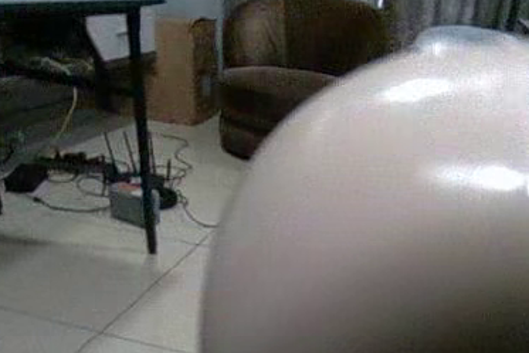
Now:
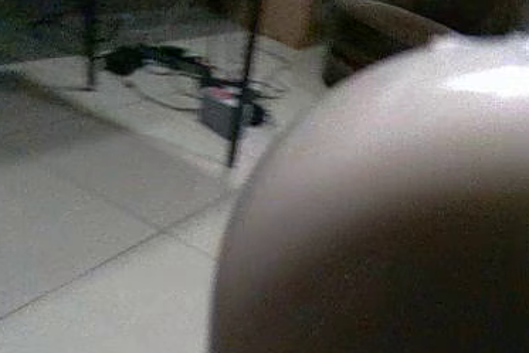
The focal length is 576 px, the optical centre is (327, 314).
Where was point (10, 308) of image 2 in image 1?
out of view
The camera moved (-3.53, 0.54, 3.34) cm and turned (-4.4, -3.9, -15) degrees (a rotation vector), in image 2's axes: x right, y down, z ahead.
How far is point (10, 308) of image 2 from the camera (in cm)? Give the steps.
In image 1: out of view, so can't triangulate
Estimated depth ≈ 96.9 cm
